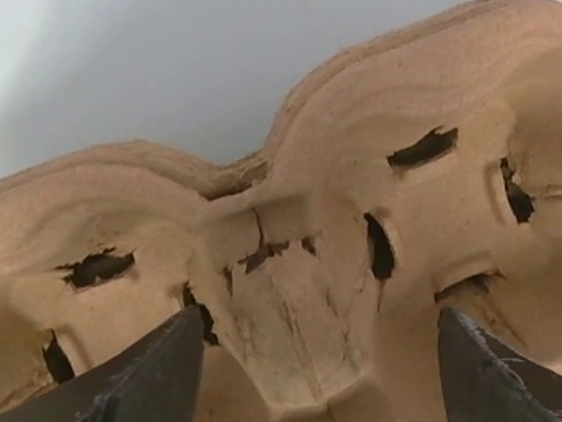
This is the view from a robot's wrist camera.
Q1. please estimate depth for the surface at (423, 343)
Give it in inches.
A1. 7.1

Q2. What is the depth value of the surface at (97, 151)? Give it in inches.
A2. 6.1

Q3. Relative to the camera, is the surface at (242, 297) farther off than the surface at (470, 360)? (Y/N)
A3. Y

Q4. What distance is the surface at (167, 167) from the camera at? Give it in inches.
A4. 5.9

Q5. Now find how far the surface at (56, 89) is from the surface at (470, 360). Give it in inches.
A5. 6.5

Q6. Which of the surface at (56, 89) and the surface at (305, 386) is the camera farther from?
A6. surface at (56, 89)

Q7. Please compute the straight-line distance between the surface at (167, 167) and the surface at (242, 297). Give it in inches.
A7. 1.4

